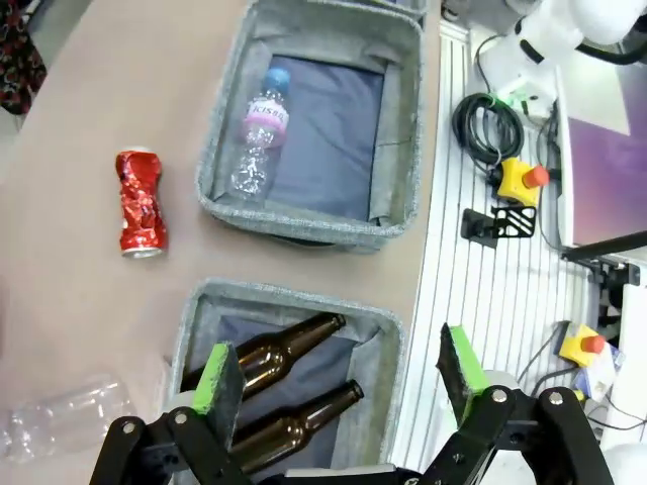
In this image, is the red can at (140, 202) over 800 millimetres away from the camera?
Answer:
No.
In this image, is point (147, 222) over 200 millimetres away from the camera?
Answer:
Yes.
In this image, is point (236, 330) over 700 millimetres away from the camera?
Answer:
No.
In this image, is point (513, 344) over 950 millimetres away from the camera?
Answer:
No.
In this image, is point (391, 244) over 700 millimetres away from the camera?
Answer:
No.
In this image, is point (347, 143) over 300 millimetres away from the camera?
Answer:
Yes.
